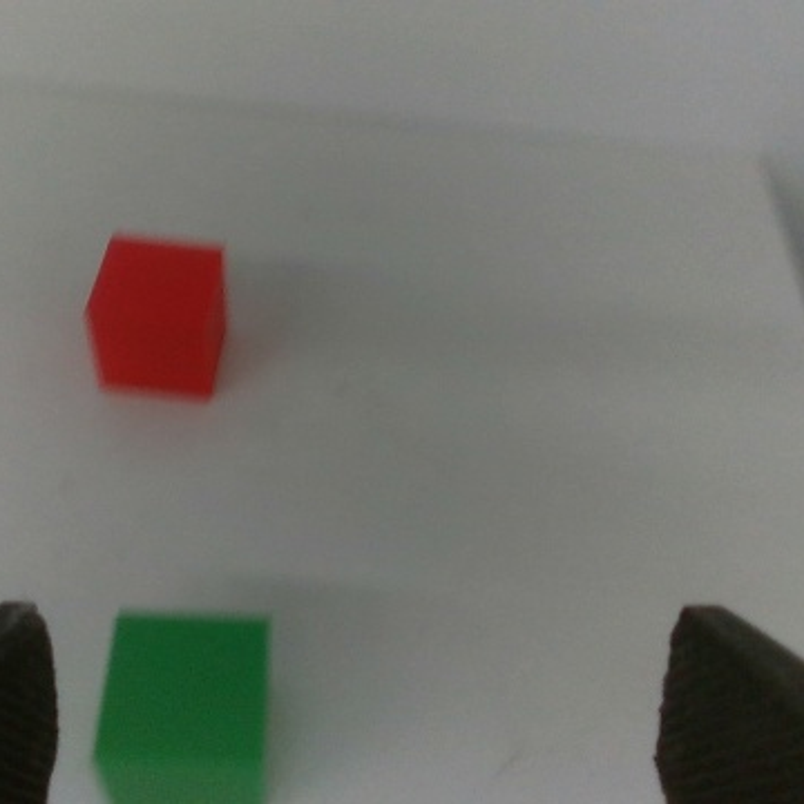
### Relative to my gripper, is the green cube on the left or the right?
left

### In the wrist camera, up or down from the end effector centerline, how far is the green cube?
11.8 cm down

